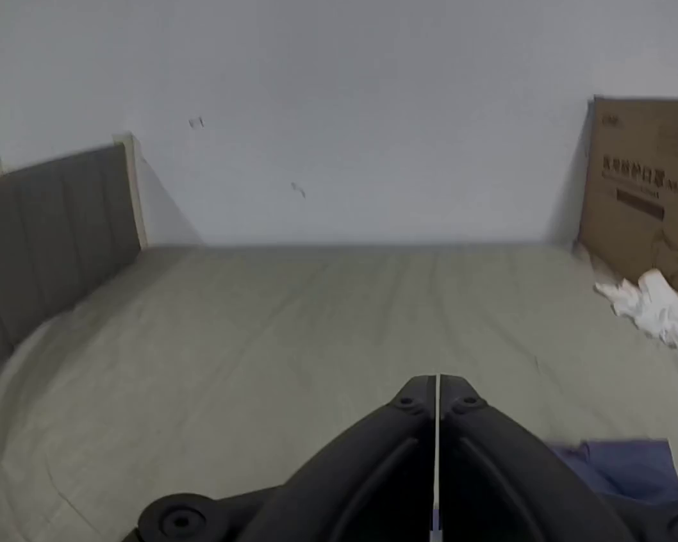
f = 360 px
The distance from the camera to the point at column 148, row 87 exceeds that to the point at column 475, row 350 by 43.3 cm.
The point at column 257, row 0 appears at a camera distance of 88.3 cm.
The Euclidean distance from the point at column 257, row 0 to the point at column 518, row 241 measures 112.0 cm.
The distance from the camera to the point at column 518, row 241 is 106.5 cm.
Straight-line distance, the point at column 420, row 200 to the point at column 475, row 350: 59.8 cm.
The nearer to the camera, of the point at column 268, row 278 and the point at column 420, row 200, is the point at column 268, row 278.
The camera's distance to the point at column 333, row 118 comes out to 100.4 cm.
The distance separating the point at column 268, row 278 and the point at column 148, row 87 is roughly 76.3 cm.
